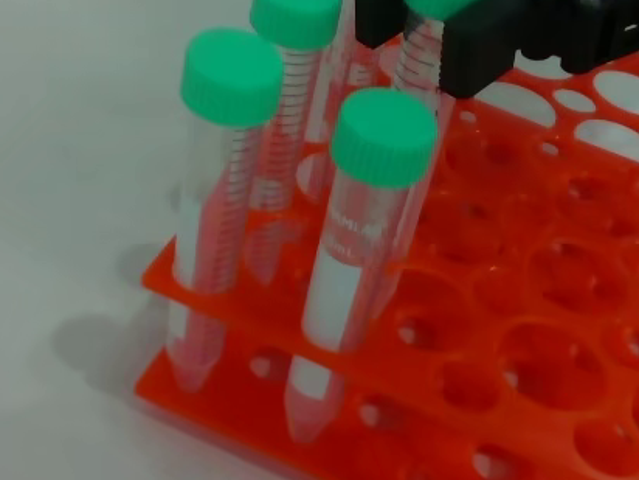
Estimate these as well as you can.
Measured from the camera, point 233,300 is 22.7 centimetres away.
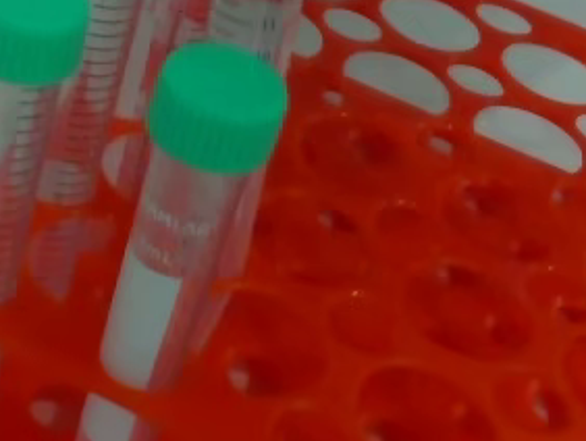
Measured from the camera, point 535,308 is 28.8 centimetres away.
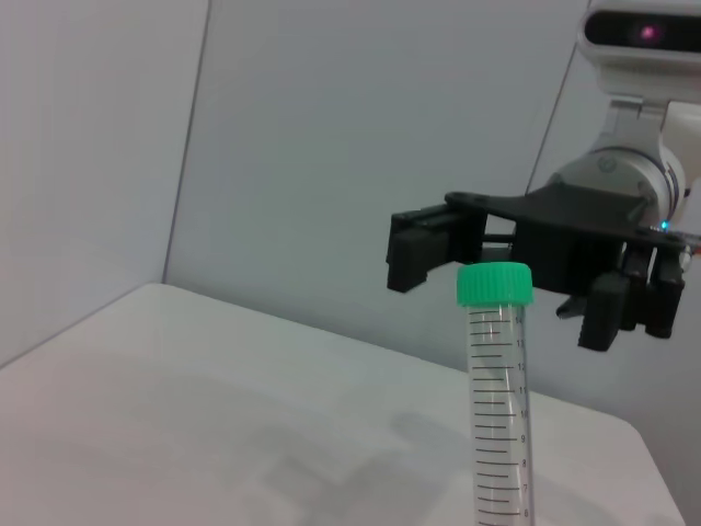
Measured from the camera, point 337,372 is 66.2 centimetres away.
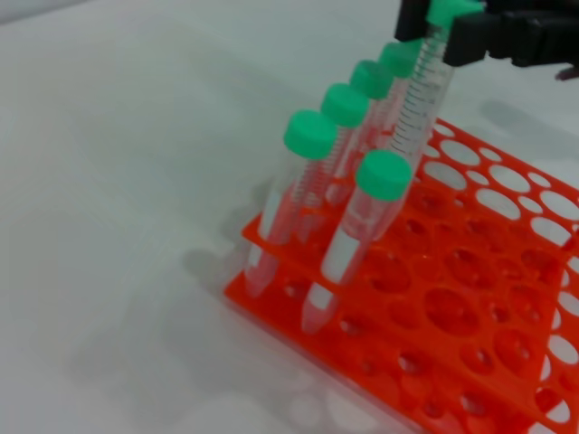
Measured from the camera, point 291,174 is 22.9 centimetres away.
